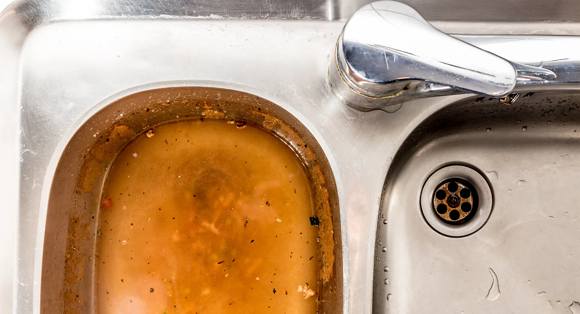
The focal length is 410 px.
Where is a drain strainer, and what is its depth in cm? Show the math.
Position in the image: (456, 200)
Opposite edges: (423, 189), (491, 212)
Apparent size = sqrt((491 - 423)^2 + (212 - 189)^2) = 72 px
Real size: about 7.4 cm
Depth = focal length * real size / apparent size = 410 * 7.4 / 72 = 42.1 cm
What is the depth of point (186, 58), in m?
0.350
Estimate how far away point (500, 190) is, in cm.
41.8
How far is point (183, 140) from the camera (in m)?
0.456
